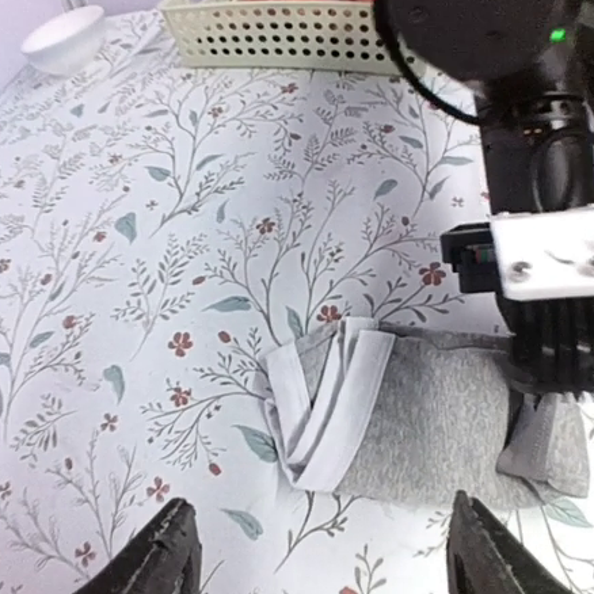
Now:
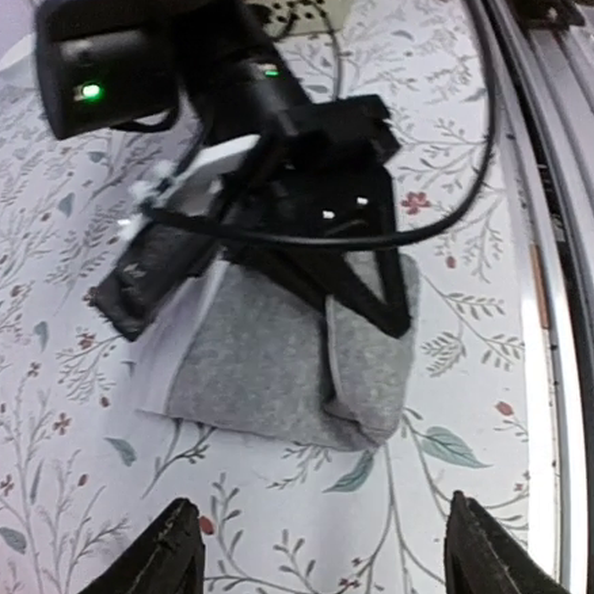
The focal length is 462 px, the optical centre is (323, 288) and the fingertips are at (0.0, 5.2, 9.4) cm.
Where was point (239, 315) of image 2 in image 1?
[407, 389]
